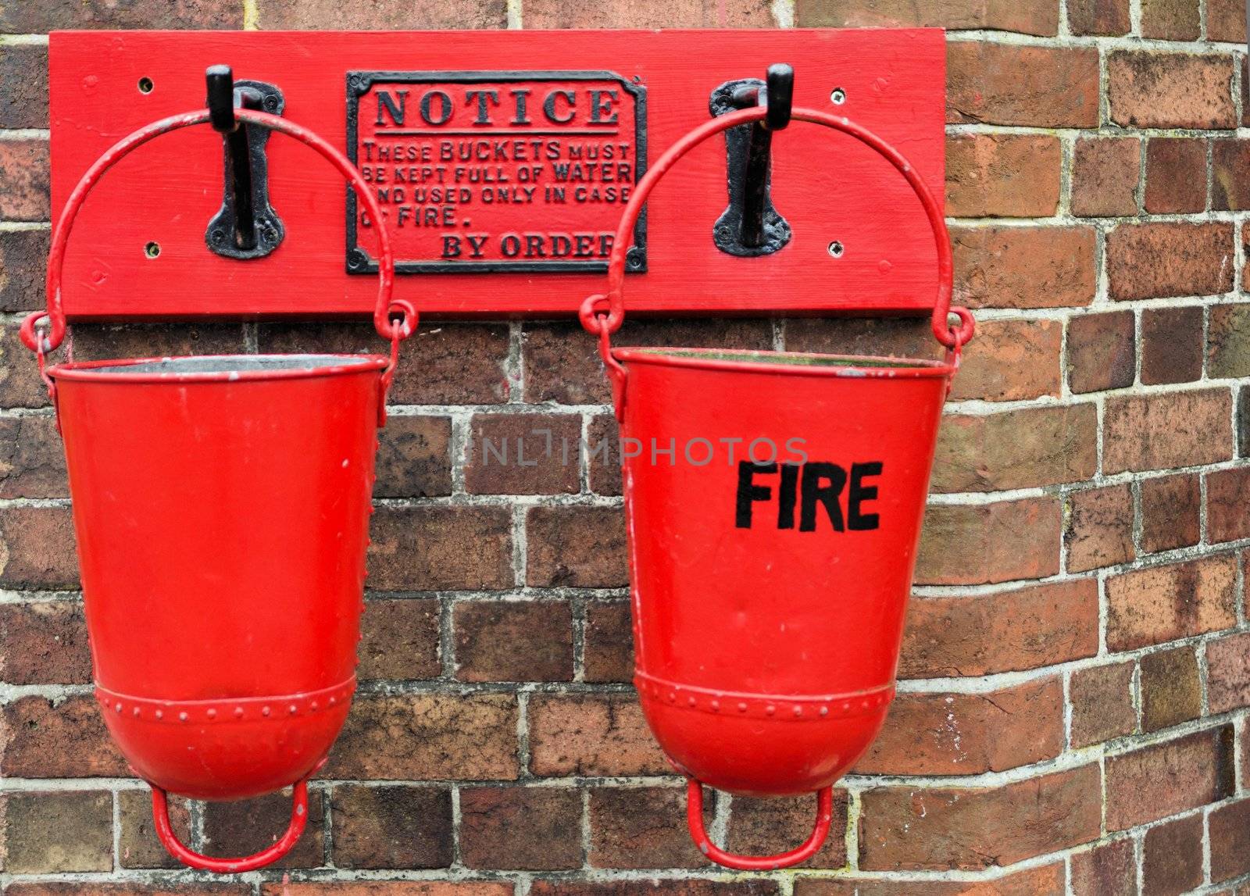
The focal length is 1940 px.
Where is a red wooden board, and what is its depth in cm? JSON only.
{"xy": [574, 116], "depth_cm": 166.8}
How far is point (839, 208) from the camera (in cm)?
168.0
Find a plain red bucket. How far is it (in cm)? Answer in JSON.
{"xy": [223, 541], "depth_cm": 145.0}
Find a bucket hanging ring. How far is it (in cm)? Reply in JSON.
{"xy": [616, 305], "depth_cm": 147.8}
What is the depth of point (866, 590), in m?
1.47
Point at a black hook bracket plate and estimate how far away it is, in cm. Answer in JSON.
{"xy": [741, 180], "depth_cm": 166.9}
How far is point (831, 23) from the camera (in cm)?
168.9
